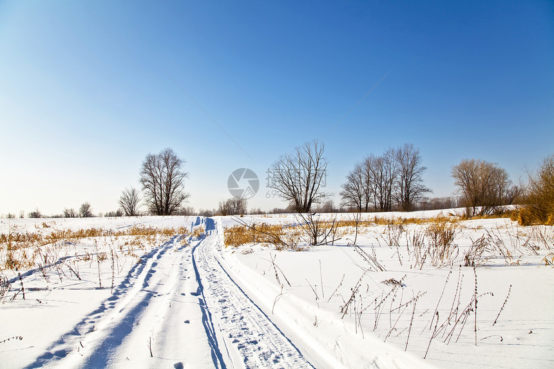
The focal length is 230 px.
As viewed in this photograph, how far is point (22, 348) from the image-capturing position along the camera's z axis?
1.86 m

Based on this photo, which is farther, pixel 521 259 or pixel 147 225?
pixel 147 225

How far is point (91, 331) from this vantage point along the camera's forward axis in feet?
7.41

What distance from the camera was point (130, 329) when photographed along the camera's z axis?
2418mm

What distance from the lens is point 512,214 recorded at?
32.8ft

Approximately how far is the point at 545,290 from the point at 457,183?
95.6ft

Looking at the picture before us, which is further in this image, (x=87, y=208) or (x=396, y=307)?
(x=87, y=208)

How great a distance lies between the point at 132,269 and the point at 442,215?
21.6m

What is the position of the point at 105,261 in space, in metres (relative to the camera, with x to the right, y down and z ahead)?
(-4.26, 1.91, 5.62)

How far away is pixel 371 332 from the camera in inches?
82.8

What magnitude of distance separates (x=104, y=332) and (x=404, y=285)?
11.8 feet

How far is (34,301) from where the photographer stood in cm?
289

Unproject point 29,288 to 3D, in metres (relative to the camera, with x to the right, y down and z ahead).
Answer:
(-3.69, 1.55, 3.37)

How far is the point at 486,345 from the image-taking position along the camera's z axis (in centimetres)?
169

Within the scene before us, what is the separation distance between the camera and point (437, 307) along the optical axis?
7.66ft

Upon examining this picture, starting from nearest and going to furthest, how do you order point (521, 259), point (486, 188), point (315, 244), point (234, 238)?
point (521, 259)
point (315, 244)
point (234, 238)
point (486, 188)

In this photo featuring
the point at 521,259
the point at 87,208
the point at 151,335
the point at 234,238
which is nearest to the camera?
the point at 151,335

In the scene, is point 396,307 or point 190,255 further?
point 190,255

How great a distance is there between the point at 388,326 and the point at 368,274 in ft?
5.58

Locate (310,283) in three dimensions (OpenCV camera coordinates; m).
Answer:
(0.54, 1.61, 3.68)

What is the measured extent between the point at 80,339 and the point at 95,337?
12cm

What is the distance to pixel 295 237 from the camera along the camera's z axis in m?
8.65

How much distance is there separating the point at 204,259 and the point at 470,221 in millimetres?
13725
